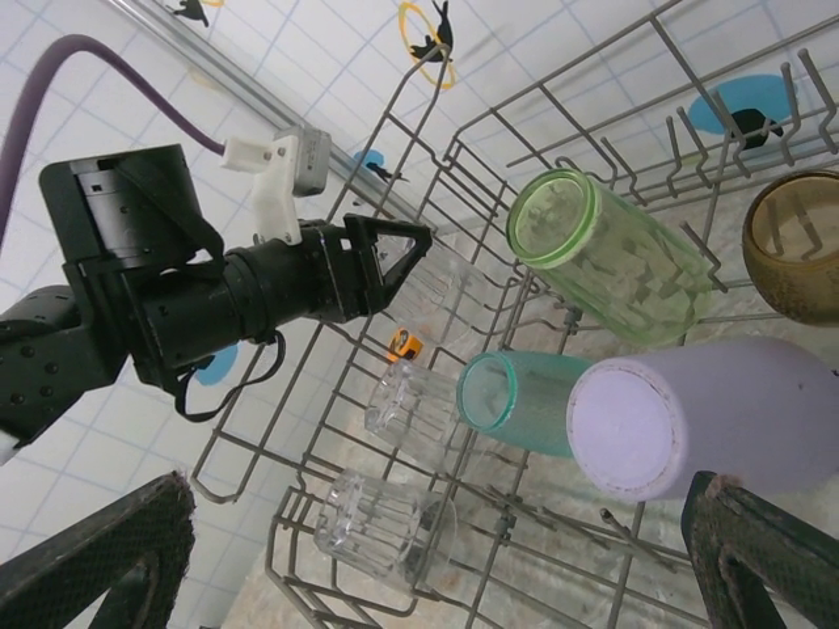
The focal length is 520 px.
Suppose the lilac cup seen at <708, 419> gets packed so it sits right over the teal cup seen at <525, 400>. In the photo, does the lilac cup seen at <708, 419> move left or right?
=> Left
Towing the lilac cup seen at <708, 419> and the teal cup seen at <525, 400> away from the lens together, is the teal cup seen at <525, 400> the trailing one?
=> No
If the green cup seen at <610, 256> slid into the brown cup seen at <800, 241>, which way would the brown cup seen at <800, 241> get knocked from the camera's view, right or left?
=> Right
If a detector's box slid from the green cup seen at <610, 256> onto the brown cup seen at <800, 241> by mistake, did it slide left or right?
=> Right
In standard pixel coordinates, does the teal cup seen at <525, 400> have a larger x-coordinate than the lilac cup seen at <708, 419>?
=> No
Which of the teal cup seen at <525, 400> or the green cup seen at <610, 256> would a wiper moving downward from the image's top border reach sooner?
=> The green cup
